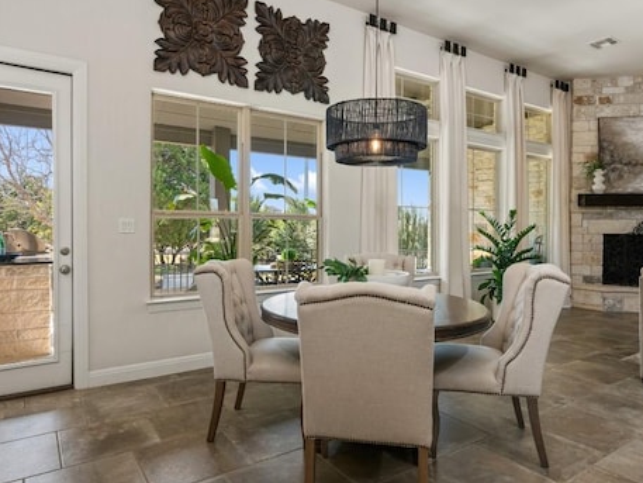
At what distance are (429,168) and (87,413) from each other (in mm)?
4316

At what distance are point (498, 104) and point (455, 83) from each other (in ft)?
3.61

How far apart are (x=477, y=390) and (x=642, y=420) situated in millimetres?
1402

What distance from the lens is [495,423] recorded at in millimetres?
2746

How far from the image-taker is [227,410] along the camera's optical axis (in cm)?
293

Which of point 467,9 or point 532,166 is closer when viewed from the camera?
point 467,9

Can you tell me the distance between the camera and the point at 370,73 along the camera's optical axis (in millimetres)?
4665

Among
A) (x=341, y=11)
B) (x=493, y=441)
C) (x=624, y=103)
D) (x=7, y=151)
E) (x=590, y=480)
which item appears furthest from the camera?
(x=624, y=103)

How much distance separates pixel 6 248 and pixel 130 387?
132 cm

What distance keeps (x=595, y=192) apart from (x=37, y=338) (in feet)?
23.6

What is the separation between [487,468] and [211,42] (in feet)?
11.9

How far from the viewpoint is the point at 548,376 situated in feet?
11.7

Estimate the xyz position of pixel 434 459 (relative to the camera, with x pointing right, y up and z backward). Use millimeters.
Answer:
(575, -1107, -2310)

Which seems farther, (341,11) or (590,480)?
(341,11)

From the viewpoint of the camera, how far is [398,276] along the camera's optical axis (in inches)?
112

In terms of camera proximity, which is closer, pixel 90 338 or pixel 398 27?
pixel 90 338

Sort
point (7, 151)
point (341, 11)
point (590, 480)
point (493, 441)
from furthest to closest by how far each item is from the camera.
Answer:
1. point (341, 11)
2. point (7, 151)
3. point (493, 441)
4. point (590, 480)

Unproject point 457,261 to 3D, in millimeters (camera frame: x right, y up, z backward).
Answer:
(1665, -233, -5418)

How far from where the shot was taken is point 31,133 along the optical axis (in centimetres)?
318

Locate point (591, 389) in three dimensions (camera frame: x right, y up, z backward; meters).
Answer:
(1.99, -1.08, -3.31)

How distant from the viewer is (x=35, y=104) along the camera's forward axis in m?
3.17

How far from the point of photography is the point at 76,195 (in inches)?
128

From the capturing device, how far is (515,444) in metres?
2.47
